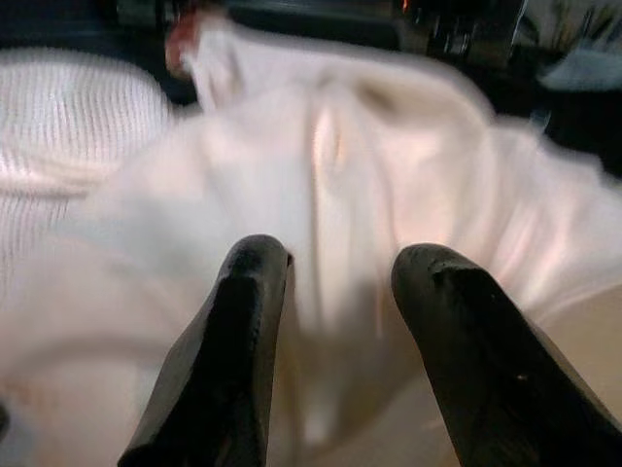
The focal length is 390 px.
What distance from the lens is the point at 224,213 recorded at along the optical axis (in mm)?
118

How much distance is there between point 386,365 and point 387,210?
0.149 ft

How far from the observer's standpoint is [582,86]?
276 mm

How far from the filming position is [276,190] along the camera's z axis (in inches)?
4.76

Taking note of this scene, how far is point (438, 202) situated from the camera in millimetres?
126

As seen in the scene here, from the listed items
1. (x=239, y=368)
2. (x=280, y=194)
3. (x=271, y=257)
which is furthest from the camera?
(x=280, y=194)

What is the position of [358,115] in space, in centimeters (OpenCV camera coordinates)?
(1.6, -3.9, 13.6)

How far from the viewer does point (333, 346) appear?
0.103m

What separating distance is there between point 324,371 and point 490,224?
2.69 inches

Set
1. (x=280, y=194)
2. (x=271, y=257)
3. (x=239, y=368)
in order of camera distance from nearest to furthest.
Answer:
1. (x=239, y=368)
2. (x=271, y=257)
3. (x=280, y=194)

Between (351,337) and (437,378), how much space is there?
0.029 metres

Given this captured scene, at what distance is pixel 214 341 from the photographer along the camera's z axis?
0.205ft

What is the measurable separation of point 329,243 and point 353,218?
11mm

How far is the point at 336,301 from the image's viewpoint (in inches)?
4.19

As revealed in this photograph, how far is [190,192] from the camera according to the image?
0.119 m

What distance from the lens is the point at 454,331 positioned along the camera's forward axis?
70mm

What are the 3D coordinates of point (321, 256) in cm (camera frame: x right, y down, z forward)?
(0.3, 0.8, 11.2)

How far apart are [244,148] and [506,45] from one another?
0.419 meters

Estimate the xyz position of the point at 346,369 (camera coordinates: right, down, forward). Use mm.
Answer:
(9, 36, 102)

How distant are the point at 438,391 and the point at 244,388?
1.71 inches

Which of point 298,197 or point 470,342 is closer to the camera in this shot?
point 470,342

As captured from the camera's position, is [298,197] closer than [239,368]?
No

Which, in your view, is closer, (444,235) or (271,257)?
(271,257)
